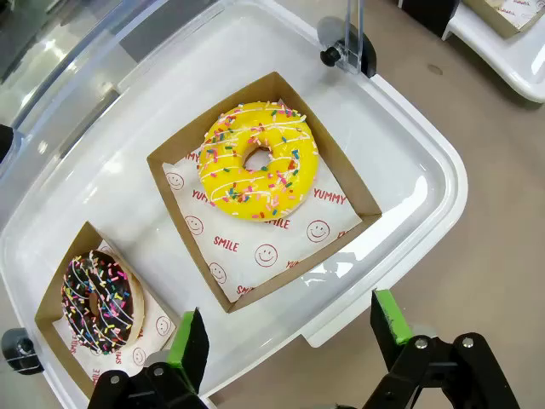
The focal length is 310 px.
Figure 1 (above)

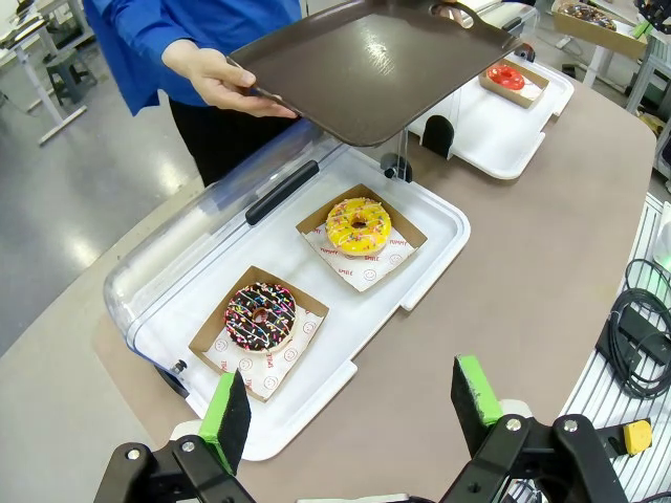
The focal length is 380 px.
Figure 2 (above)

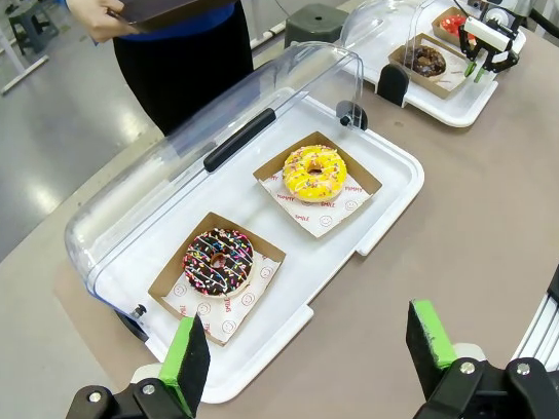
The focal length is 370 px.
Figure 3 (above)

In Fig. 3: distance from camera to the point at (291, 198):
54.4 centimeters
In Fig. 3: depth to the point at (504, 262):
47.1 centimeters
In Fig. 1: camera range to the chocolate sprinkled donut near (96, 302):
23.2 centimeters
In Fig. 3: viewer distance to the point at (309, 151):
55.0 centimeters
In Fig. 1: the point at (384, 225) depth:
22.8 centimeters
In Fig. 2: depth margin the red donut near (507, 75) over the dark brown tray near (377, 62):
26.4 centimeters
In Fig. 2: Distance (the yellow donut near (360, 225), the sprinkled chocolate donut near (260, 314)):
19.2 centimeters
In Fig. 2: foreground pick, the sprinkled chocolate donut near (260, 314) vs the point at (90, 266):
The sprinkled chocolate donut near (260, 314)
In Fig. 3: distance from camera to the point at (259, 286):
46.9 centimeters
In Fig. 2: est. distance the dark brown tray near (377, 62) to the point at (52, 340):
181.1 centimeters
